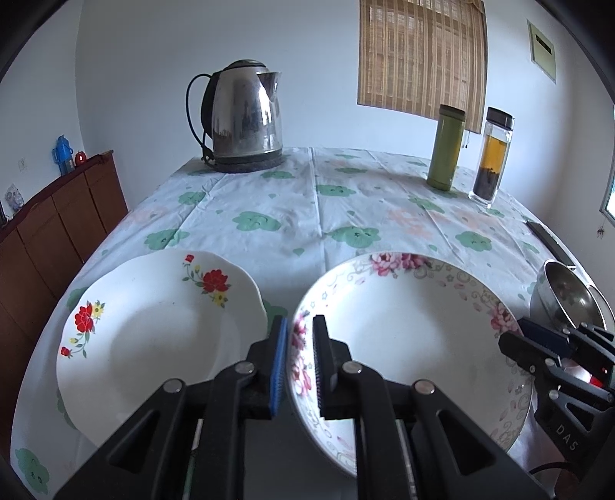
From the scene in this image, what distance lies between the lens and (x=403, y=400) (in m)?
0.062

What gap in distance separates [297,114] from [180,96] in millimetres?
940

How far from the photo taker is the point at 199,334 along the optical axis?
160mm

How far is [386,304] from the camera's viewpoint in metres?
0.172

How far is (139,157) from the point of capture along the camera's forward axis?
1573 millimetres

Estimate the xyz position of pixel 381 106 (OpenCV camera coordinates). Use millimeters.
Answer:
(610, -1175, 1403)

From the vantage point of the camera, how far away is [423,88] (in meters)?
1.253

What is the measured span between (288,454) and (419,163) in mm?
709

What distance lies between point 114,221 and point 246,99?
2.109m

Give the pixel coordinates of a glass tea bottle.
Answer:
(492, 154)

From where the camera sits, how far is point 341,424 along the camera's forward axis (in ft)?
0.328

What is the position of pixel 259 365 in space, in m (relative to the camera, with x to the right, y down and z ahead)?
(-0.015, 0.038, 0.080)

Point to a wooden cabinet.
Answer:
(58, 215)

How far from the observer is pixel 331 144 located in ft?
5.228

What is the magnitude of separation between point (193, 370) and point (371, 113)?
6.064ft

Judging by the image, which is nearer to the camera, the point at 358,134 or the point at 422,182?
the point at 422,182

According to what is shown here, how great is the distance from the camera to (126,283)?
0.172m

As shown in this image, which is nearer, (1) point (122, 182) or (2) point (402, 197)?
(2) point (402, 197)

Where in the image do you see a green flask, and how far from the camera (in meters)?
[446, 150], 0.375 meters

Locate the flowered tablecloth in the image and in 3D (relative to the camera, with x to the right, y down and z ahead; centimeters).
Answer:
(308, 215), at (1.0, -6.1, 30.0)

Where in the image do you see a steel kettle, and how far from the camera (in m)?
[242, 119], 0.403 m

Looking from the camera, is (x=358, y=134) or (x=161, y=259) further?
(x=358, y=134)
